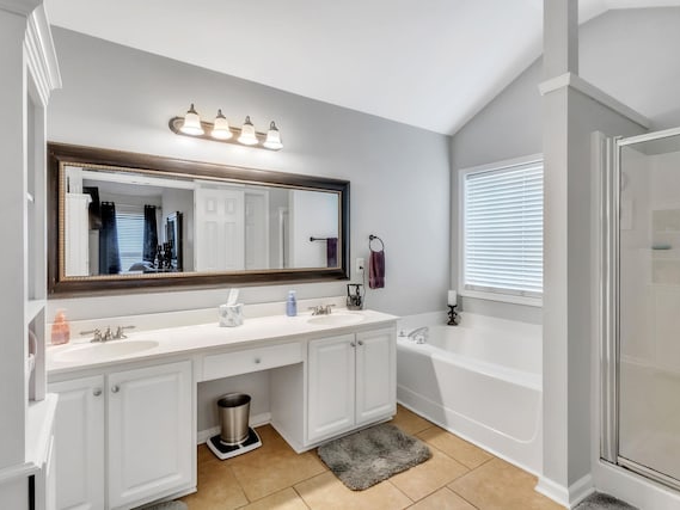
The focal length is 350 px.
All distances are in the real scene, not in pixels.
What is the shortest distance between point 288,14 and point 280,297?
6.14 feet

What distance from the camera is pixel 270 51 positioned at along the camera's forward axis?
2344 millimetres

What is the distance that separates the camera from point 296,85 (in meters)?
2.65

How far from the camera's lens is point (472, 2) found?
2393 millimetres

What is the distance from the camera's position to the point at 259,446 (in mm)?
2300

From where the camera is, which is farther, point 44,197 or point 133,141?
point 133,141

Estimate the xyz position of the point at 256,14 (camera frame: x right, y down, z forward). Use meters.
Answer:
(-0.50, -1.42, 2.09)

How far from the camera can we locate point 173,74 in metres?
2.25

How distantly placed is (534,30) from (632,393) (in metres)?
2.68

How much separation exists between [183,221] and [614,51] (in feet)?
10.9

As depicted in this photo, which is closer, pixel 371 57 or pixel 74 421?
pixel 74 421

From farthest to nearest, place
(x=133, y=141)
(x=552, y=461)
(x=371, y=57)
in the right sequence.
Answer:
(x=371, y=57), (x=133, y=141), (x=552, y=461)

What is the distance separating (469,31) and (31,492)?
3324 millimetres

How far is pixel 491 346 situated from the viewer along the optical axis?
3.32m

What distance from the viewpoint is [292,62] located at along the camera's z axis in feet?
8.08

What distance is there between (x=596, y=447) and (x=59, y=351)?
283cm

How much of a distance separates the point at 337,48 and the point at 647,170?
2.05 metres

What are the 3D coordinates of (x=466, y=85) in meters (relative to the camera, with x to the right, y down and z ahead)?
(1.12, -1.50, 3.11)

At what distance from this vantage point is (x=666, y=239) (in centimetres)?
193

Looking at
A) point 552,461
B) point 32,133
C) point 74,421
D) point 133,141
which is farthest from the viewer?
point 133,141

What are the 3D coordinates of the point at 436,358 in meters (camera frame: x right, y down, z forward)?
(0.72, 0.77, 2.61)

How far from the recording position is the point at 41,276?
1.26 m

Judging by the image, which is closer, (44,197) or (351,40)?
(44,197)
